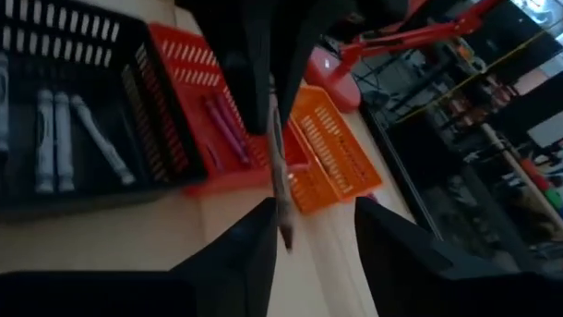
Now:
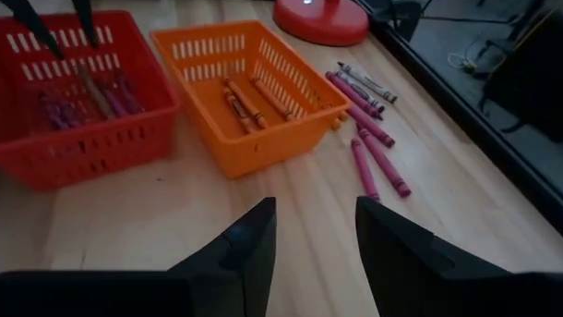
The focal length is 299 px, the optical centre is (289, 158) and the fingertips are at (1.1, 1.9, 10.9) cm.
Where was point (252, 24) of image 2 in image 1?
[320, 92]
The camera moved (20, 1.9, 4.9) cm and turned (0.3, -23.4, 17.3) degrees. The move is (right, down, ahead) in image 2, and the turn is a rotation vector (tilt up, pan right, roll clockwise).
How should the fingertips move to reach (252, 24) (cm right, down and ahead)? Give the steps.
In image 1: (320, 92)
Lens distortion: small
Corrected for the turn = (320, 92) rotated by (-0.3, 23.4, -17.3) degrees = (429, 59)
Shift in x = 429 - 252 = 177 px
Pixels from centre = 429 - 289 = 140 px
Depth = (focal length · move right - pixels from centre · move ahead) / shift = (299 · 20 - 140 · 4.9) / 177 = (5980 - 686) / 177 = 5294 / 177 = 29.9 cm
Right of the camera = (x - centre x) · depth / focal length = (252 - 289) · 29.9 / 299 = -3.7 cm
Down from the camera = (y - centre y) · depth / focal length = (24 - 158) · 29.9 / 299 = -13.4 cm
From the fingertips = (right, down, depth) - fingertips = (-3.7, -13.4, 29.9) - (1.1, 1.9, 10.9) = (-4.8, -15.3, 19.0) cm
If I closed now, would that point be between the fingertips? no
